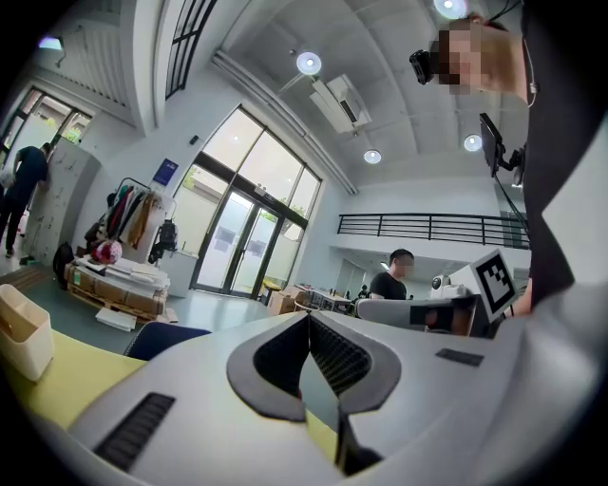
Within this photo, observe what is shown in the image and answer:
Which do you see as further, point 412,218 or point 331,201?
point 331,201

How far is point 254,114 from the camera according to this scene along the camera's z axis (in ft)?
9.615

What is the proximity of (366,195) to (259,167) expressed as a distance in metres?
3.925

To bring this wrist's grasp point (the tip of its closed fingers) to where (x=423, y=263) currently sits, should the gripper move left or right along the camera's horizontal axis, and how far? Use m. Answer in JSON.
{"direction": "right", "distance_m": 3.509}

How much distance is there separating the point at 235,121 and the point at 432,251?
6152 millimetres

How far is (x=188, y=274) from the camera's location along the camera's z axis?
206.9 centimetres

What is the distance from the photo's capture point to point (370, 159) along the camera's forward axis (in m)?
3.890

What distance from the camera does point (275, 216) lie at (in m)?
3.883

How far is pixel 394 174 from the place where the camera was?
14.687 feet

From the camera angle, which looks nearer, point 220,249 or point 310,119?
point 220,249

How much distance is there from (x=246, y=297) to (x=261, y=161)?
353.1cm

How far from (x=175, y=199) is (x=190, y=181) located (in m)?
0.475

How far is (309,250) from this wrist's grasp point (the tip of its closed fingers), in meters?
4.303

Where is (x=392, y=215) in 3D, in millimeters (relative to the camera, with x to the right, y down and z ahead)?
(2820, -835, 4215)

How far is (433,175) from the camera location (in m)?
3.550

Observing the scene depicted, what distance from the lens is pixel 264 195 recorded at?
11.472ft

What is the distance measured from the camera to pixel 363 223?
15.754 ft

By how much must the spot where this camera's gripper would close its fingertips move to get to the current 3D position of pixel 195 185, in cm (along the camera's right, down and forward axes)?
(-225.9, -119.9, 228.6)

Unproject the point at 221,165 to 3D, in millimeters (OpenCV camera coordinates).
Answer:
(-1849, -1679, 2689)

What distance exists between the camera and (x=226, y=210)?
115.47 inches

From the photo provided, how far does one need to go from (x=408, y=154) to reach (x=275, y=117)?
444.4cm

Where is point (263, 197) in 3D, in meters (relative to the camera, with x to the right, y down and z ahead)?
(-1.074, -1.118, 3.500)

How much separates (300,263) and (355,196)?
3.442 meters

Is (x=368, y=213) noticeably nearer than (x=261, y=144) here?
No

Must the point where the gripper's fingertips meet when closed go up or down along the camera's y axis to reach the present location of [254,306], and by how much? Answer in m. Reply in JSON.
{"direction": "down", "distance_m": 1.430}
